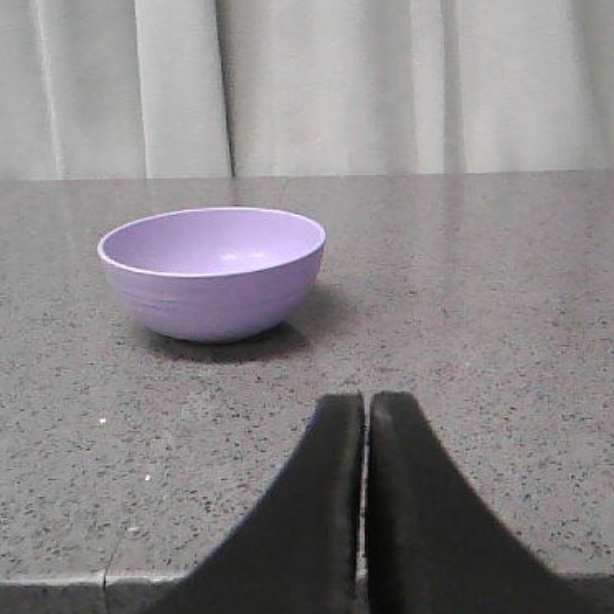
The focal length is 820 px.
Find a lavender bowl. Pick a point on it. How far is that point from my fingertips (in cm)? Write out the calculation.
Where the fingertips would meet: pixel (368, 458), depth: about 12.0 cm
Lavender bowl: pixel (225, 292), depth: about 43.5 cm
Ahead = object depth - fingertip depth = 43.5 - 12.0 = 31.5 cm
Right of the fingertips: about -7.6 cm
Down from the fingertips: about -0.9 cm
Total distance = sqrt(ahead^2 + right^2 + down^2) = sqrt(31.5^2 + (-7.6)^2 + (-0.9)^2) = 32.4 cm
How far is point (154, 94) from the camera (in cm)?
88.0
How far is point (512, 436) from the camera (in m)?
0.382
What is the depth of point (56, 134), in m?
0.898
